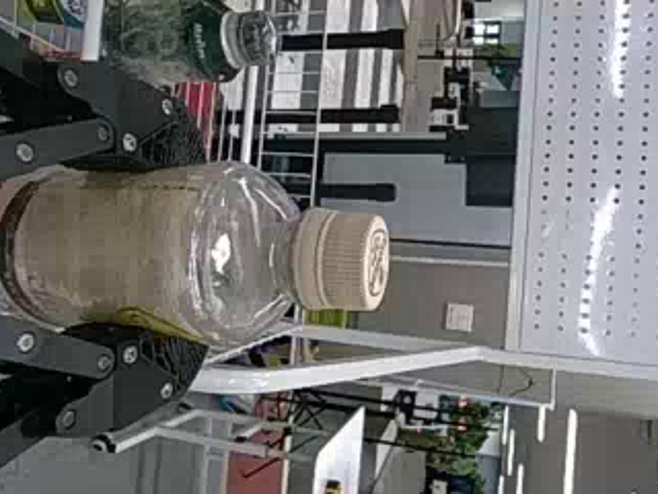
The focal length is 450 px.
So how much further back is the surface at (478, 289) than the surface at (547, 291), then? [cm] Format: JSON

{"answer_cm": 156}

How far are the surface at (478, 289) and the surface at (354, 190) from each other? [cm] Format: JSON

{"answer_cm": 77}

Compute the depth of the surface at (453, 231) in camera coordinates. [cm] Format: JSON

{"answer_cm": 216}

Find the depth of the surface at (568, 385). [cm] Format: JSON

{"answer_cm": 192}

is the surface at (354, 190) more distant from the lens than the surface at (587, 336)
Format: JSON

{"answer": true}

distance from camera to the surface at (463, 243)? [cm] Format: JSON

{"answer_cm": 210}

